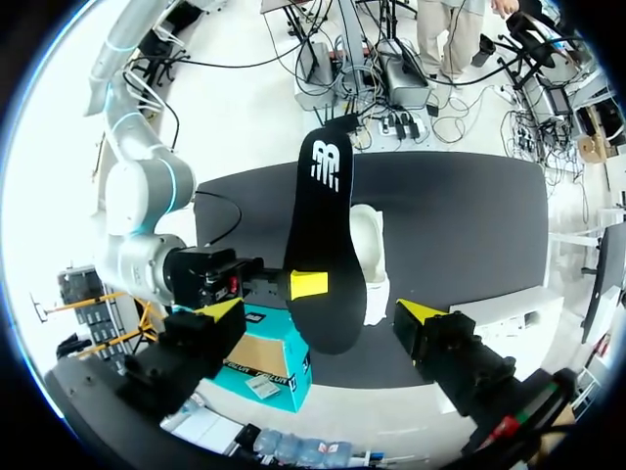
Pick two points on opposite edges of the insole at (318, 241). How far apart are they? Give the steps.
Actual size ≈ 6.6 cm
Edge pixels: (286, 245), (351, 239)
Size in pixels = √((351 - 286)² + (245 - 239)²) = 65 px
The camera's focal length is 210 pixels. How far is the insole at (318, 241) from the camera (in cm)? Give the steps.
Depth = focal length × actual size / size in pixels = 210 × 6.6 / 65 = 21.3 cm
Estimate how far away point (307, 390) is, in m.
0.49
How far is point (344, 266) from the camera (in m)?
0.21
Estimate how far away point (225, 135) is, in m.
1.47
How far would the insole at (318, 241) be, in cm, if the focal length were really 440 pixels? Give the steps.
Depth = focal length × actual size / size in pixels = 440 × 6.6 / 65 = 44.7 cm
